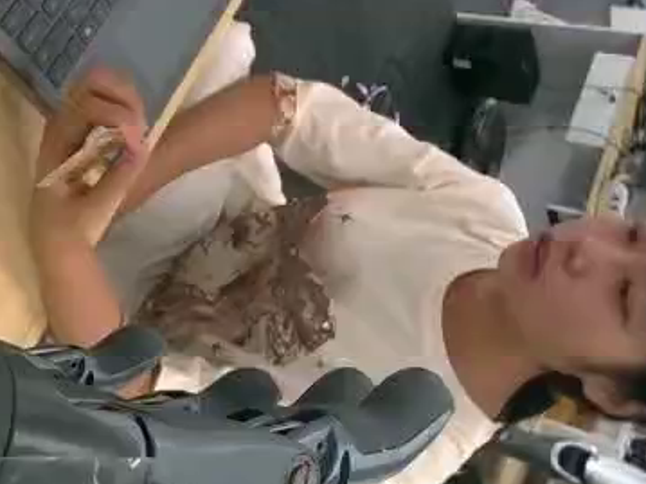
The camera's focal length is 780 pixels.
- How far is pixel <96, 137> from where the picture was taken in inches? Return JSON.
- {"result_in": 19.5}
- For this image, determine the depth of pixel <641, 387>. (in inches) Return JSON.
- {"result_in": 26.1}
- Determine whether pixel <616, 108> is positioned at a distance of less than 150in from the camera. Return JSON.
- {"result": true}
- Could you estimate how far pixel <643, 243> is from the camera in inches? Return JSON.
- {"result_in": 26.3}
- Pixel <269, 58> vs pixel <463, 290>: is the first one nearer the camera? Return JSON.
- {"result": false}
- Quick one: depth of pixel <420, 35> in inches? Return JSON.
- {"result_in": 108.1}
